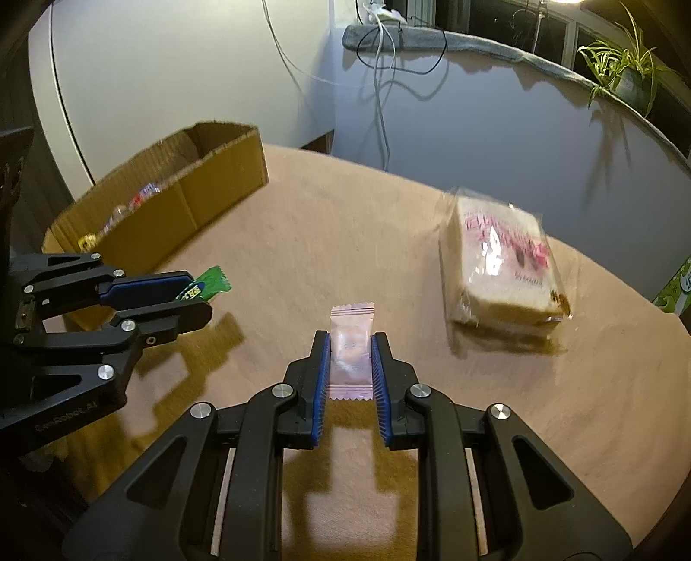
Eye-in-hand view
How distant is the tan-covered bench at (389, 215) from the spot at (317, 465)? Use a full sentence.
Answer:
Measured in 3D, the distance from the spot at (317, 465) to the tan-covered bench at (389, 215) is 0.199 m.
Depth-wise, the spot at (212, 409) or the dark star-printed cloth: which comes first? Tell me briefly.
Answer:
There isn't a dark star-printed cloth in this view.
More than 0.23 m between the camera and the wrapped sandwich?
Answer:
no
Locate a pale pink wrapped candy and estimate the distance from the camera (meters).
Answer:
(350, 345), 0.122 m
